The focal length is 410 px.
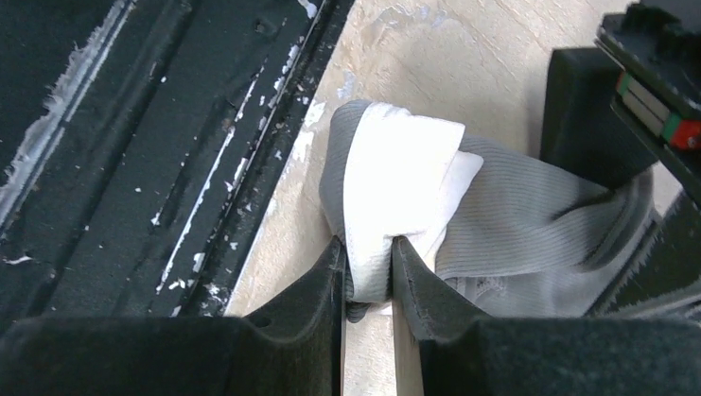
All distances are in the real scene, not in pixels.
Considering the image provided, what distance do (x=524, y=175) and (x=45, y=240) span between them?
0.17 metres

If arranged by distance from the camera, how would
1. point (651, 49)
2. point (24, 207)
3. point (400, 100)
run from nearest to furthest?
point (651, 49), point (24, 207), point (400, 100)

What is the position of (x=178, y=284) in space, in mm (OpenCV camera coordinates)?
(-62, 31, 151)

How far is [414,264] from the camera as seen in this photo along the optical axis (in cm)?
11.1

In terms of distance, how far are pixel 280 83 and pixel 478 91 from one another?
9.0 centimetres

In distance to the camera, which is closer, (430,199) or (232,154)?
(430,199)

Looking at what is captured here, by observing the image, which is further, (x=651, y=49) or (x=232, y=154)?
(x=232, y=154)

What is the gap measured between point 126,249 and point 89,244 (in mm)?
12

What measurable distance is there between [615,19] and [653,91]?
35mm

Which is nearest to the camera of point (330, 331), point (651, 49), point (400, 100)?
point (330, 331)

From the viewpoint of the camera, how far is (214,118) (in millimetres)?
158

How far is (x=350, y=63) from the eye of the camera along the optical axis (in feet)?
0.58

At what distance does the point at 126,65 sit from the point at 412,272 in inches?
4.98

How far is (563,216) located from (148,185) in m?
0.16

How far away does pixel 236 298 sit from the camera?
0.16m

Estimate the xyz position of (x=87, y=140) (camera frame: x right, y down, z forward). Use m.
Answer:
(-0.091, -0.020, 0.147)

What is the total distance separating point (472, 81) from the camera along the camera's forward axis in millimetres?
188

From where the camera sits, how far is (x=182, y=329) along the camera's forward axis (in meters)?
0.03

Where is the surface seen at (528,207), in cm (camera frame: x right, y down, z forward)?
(6.9, 0.4, 15.4)

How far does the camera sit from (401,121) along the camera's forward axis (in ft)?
0.44

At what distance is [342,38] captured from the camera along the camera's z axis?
176 mm

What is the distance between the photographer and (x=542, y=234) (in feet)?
0.50

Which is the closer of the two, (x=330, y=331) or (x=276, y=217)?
(x=330, y=331)
